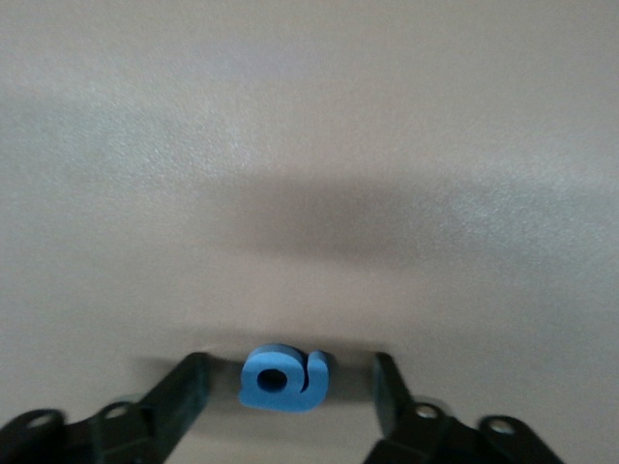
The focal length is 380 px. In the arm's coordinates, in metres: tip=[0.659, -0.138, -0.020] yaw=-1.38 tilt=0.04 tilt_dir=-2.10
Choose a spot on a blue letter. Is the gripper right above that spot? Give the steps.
Blue letter: pixel (283, 378)
Spot straight below the gripper: (289, 377)
Error right in the picture: about -0.002 m
Error up in the picture: about 0.007 m
Picture right, in the arm's axes = (cos(yaw), sin(yaw)) = (cos(-1.38), sin(-1.38)) = (0.190, -0.982)
Picture up, in the arm's axes = (-sin(yaw), cos(yaw)) = (0.982, 0.190)
Move = error right * picture right + error up * picture up = -0.002 * (0.190, -0.982) + 0.007 * (0.982, 0.190) = (0.006, 0.003) m
Goal = tip + move = (0.659, -0.138) + (0.006, 0.003) = (0.665, -0.135) m
Distance to move = sqrt(0.006^2 + 0.003^2) = 0.007 m
Lined up (within 0.02 m)? 0.007 < 0.02, so yes
